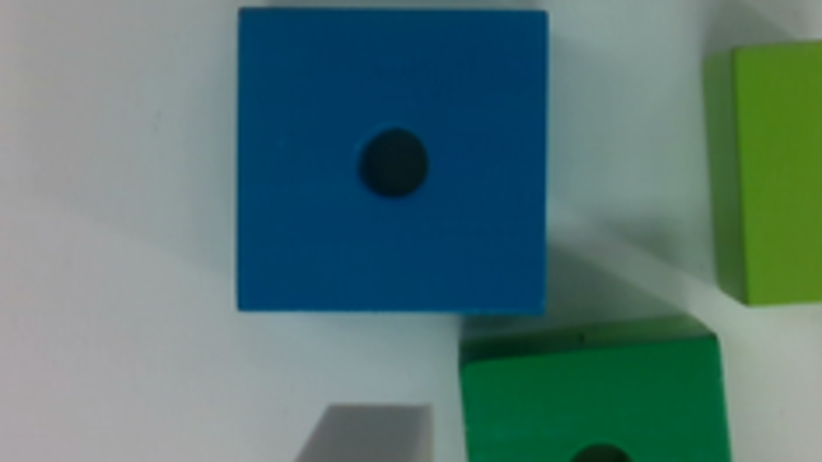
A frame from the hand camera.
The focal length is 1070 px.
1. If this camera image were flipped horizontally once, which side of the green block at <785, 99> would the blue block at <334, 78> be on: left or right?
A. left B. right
B
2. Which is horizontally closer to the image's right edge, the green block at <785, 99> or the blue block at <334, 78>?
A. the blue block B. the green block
B
